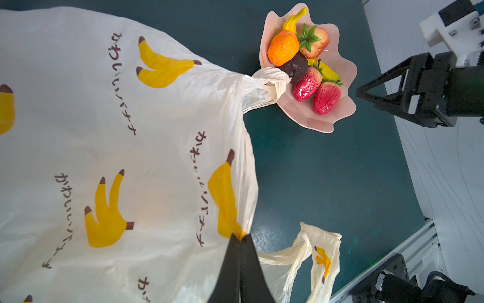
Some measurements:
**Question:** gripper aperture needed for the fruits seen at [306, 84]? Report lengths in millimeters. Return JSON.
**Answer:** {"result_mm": 40}

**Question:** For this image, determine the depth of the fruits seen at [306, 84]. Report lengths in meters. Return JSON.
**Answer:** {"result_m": 0.360}

